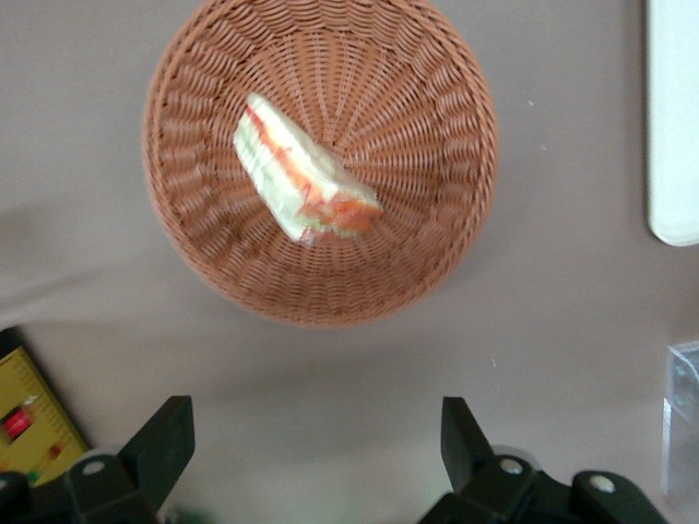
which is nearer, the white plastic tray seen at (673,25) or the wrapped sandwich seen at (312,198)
wrapped sandwich
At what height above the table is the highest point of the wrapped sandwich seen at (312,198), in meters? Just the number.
0.13
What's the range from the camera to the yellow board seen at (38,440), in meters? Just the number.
0.45
